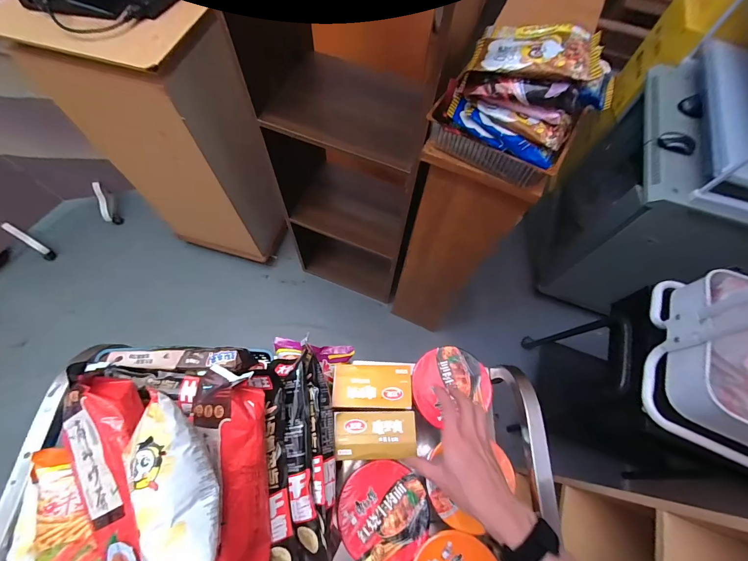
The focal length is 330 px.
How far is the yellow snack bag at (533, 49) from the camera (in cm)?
47.8
